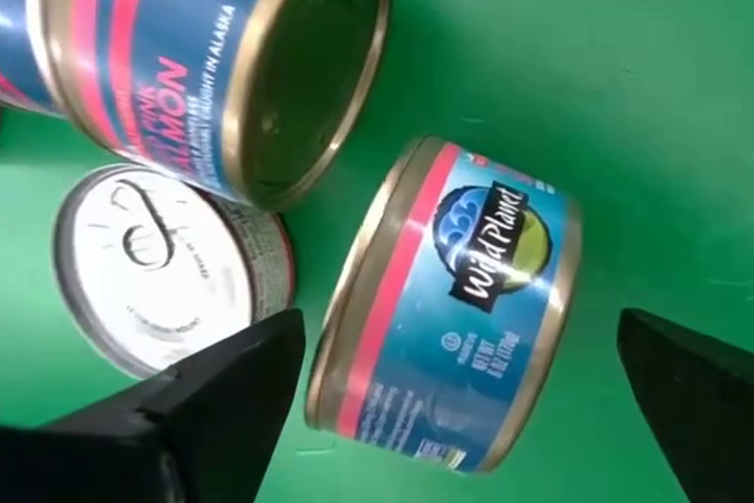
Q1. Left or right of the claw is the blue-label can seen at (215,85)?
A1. Pretty sure it's left.

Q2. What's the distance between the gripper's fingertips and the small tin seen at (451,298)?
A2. The fingertips are 1.0 inches from the small tin seen at (451,298).

